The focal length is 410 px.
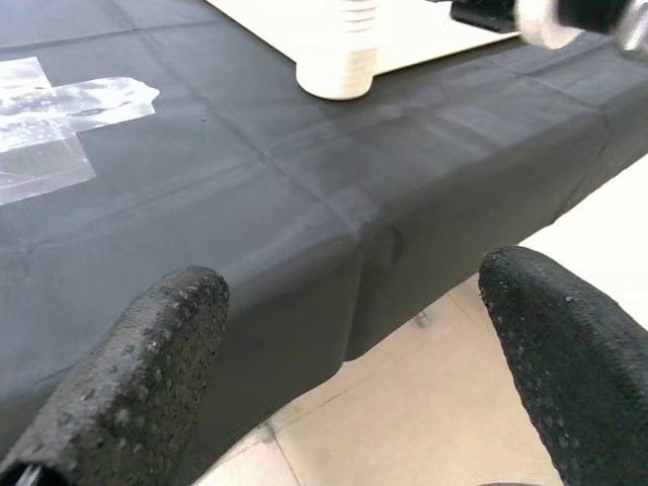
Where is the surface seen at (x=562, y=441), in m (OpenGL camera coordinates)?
(0.041, -0.034, -0.071)

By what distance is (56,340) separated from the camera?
0.451 ft

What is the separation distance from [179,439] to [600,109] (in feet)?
1.154

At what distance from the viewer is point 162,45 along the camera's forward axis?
29.6 centimetres

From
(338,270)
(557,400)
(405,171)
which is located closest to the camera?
(557,400)

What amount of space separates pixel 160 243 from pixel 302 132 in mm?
109

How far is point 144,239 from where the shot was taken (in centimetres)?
17.2

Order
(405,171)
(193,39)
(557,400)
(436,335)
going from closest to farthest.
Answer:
(557,400)
(405,171)
(193,39)
(436,335)

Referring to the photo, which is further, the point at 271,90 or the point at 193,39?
the point at 193,39

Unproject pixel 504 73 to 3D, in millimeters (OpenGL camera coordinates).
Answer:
(141, 136, -322)

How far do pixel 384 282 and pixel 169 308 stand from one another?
0.522ft

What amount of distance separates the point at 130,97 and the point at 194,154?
6.9 centimetres

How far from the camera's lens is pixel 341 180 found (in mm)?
213

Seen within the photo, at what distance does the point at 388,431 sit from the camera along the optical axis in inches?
31.21

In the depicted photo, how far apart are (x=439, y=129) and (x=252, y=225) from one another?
0.143 m

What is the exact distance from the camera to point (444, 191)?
0.225 meters

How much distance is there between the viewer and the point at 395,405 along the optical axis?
83.0 centimetres

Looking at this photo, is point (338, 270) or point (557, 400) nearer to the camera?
point (557, 400)

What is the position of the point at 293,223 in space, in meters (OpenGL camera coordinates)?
(-0.016, 0.010, -0.188)

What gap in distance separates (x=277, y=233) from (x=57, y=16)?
0.913ft

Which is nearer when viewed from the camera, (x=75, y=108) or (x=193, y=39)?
(x=75, y=108)

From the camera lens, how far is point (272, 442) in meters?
0.756

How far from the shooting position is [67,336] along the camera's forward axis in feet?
0.456
